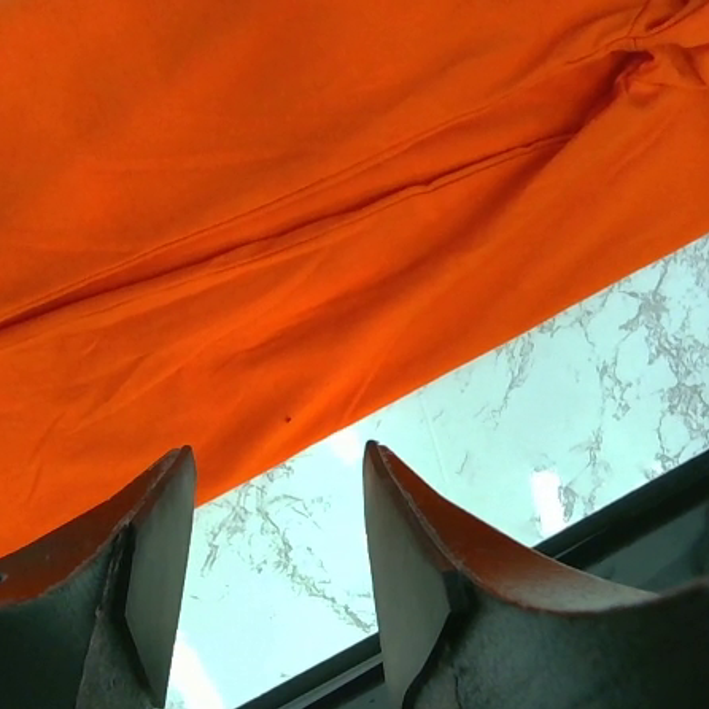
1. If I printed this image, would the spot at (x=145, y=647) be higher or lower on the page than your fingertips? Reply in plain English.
In the image, the spot at (x=145, y=647) appears lower than the fingertips.
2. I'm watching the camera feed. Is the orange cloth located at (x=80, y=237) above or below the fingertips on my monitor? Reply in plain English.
In the image, the orange cloth located at (x=80, y=237) is above the fingertips.
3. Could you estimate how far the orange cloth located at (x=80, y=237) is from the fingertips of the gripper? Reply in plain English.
The distance from the fingertips to the orange cloth is 15.1 cm.
